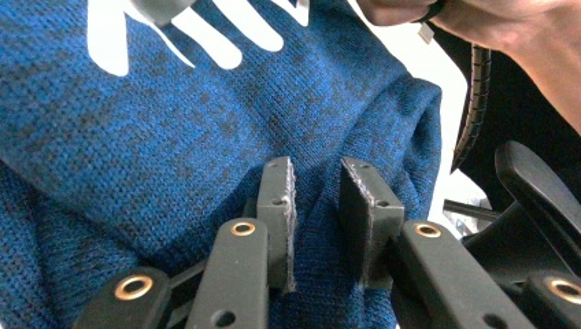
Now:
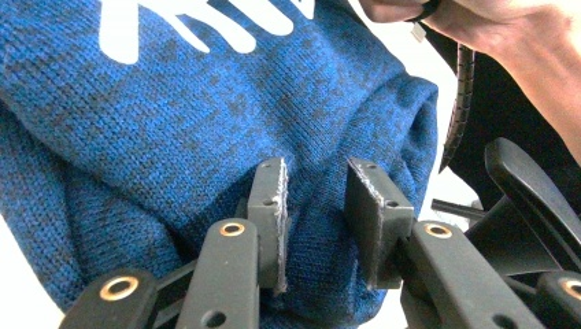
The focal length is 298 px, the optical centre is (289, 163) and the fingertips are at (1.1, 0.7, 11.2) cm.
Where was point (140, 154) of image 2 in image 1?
[132, 186]
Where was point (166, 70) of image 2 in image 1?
[157, 86]
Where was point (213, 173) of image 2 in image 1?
[207, 202]
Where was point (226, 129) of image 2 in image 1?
[219, 152]
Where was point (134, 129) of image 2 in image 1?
[127, 157]
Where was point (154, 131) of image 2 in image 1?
[148, 158]
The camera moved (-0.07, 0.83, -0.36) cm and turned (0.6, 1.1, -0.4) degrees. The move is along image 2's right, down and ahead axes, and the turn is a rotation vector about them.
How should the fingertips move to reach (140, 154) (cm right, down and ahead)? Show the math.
In image 1: (132, 186)
Lens distortion: small
Corrected for the turn = (132, 186) rotated by (-0.6, -1.1, 0.4) degrees = (124, 188)
Shift in y = 188 - 154 = 34 px
Pixels from centre = 188 - 163 = 25 px
Depth = (focal length × move down - pixels from centre × move ahead) / shift = (298 × 0.83 - 25 × (-0.36)) / 34 = (247.34 - (-9)) / 34 = 256.34 / 34 = 7.5 cm
Right of the camera = (x - centre x) × depth / focal length = (140 - 289) × 7.5 / 298 = -3.8 cm
Down from the camera = (y - centre y) × depth / focal length = (154 - 163) × 7.5 / 298 = -0.2 cm
From the fingertips = (right, down, depth) - fingertips = (-3.8, -0.2, 7.5) - (1.1, 0.7, 11.2) = (-4.9, -0.9, -3.7) cm
Between the fingers? no
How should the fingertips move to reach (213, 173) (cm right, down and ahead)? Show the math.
In image 1: (207, 202)
Lens distortion: small
Corrected for the turn = (207, 202) rotated by (-0.6, -1.1, 0.4) degrees = (200, 205)
Shift in y = 205 - 173 = 32 px
Pixels from centre = 205 - 163 = 42 px
Depth = (focal length × move down - pixels from centre × move ahead) / shift = (298 × 0.83 - 42 × (-0.36)) / 32 = (247.34 - (-15.12)) / 32 = 262.46 / 32 = 8.2 cm
Right of the camera = (x - centre x) × depth / focal length = (213 - 289) × 8.2 / 298 = -2.1 cm
Down from the camera = (y - centre y) × depth / focal length = (173 - 163) × 8.2 / 298 = 0.3 cm
From the fingertips = (right, down, depth) - fingertips = (-2.1, 0.3, 8.2) - (1.1, 0.7, 11.2) = (-3.2, -0.4, -3.0) cm
Between the fingers? maybe
